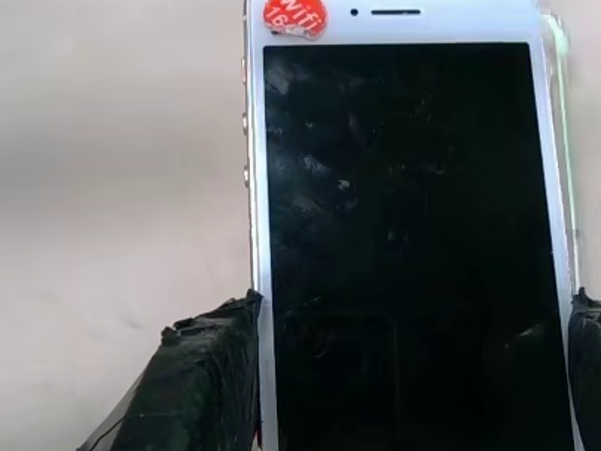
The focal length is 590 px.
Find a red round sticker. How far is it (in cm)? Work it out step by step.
Pixel: (293, 12)
Endpoints: (264, 7), (327, 17)
Size in pixels = √((327 − 264)² + (17 − 7)²) = 64 px
Real size ≈ 1.2 cm
Depth = focal length × real size ÷ size in pixels = 590 × 1.2 ÷ 64 = 11.1 cm
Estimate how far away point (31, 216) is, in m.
0.118
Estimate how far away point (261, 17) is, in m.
0.108
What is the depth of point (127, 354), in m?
0.113
